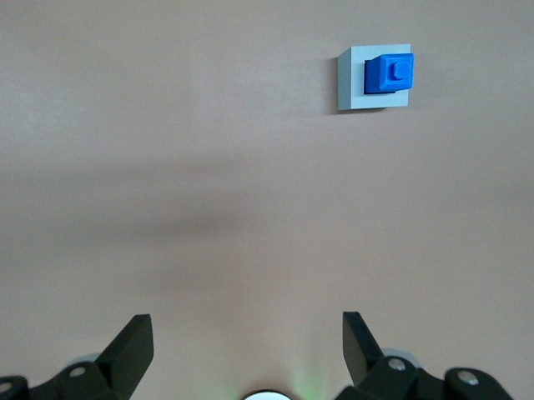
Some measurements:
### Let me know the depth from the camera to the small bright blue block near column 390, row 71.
approximately 43.8 cm

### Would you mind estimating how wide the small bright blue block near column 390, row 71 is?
approximately 5.0 cm

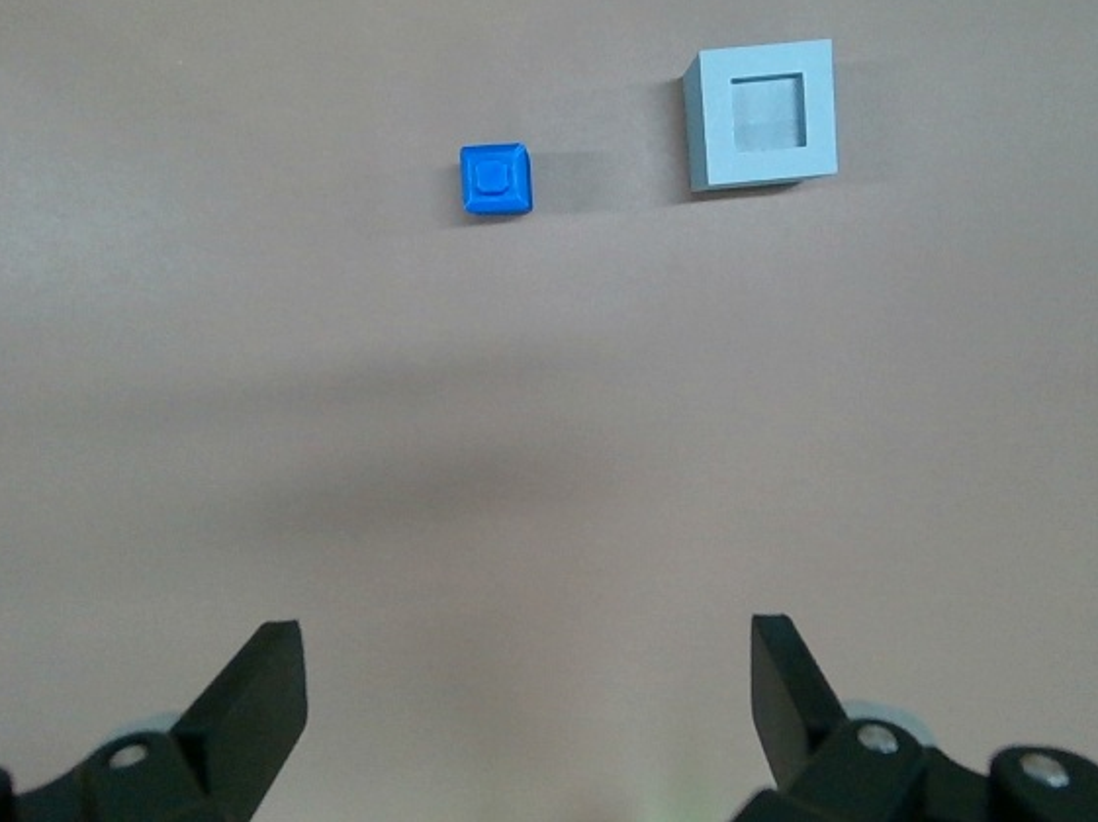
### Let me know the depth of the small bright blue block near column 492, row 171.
approximately 52.0 cm

